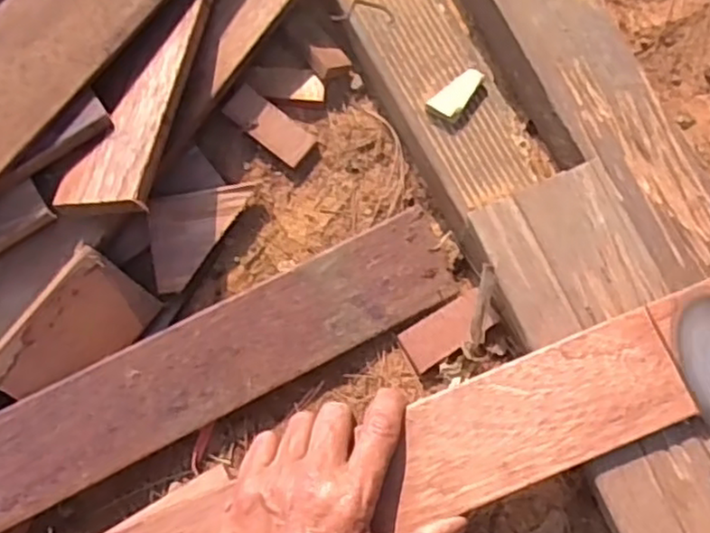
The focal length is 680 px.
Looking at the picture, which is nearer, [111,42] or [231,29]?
[111,42]

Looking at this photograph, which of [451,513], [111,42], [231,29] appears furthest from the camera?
[231,29]

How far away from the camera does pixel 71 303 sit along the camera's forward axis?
0.43m

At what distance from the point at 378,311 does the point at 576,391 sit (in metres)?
0.14

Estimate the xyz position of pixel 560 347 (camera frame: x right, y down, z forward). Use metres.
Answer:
(0.118, 0.046, 0.391)

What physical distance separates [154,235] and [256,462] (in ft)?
0.56

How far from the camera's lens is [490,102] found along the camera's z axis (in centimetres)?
46.0

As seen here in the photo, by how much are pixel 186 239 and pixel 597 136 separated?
0.28 meters

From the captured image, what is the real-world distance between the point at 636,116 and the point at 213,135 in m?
0.29

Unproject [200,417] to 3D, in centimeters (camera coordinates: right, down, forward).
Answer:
(-9.8, 9.5, 43.1)

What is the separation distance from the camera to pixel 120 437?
0.42 m

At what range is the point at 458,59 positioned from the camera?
1.546 ft

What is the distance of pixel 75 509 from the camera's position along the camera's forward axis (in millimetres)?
437

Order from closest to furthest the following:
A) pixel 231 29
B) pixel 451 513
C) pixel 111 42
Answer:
pixel 451 513, pixel 111 42, pixel 231 29

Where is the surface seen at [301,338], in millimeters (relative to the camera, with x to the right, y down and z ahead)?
(-35, 47, 445)

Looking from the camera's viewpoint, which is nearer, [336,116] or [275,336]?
[275,336]

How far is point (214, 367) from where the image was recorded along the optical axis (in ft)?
1.42

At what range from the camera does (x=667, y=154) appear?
44.7cm

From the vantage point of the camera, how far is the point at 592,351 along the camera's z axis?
1.275ft

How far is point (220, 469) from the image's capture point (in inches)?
16.63

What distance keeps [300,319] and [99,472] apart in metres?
0.15

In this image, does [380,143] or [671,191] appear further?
[380,143]

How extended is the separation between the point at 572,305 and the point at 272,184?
221 mm
